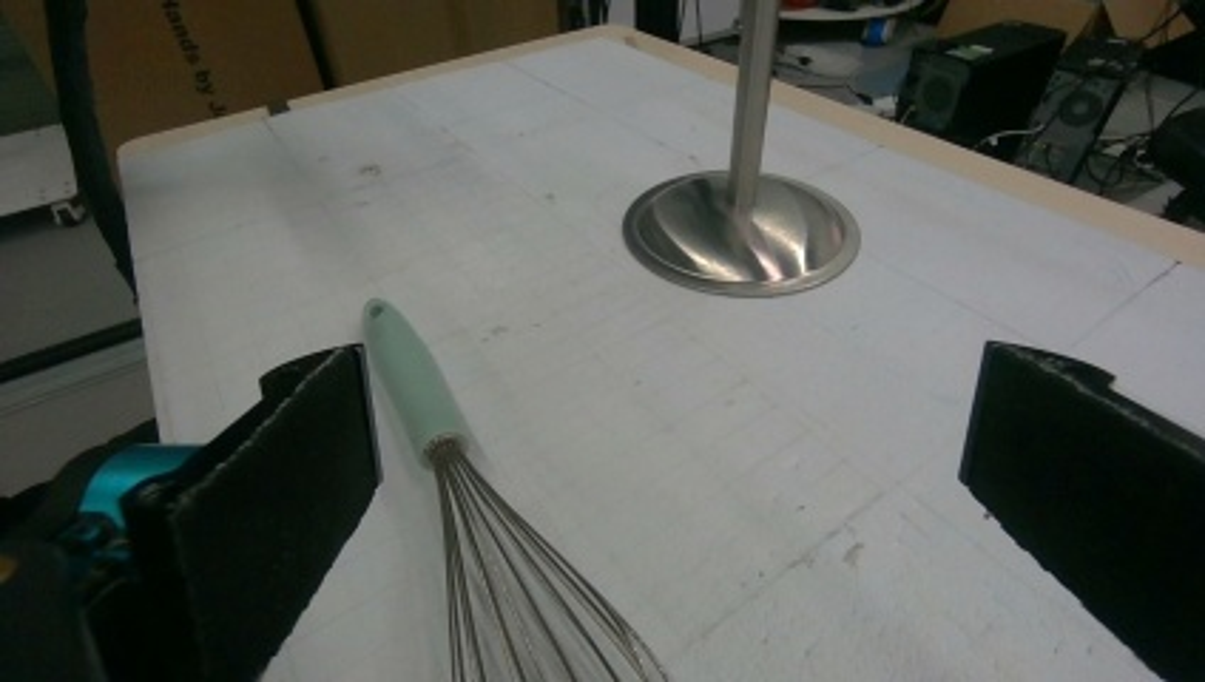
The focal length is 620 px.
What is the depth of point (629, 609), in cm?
21.4
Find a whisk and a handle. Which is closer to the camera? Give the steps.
Whisk: at (538, 629), depth ≈ 21.1 cm
Handle: at (407, 370), depth ≈ 27.8 cm
Compare the depths: 21.1 < 27.8
Closer: whisk
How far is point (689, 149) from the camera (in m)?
0.487
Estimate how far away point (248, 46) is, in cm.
167.2
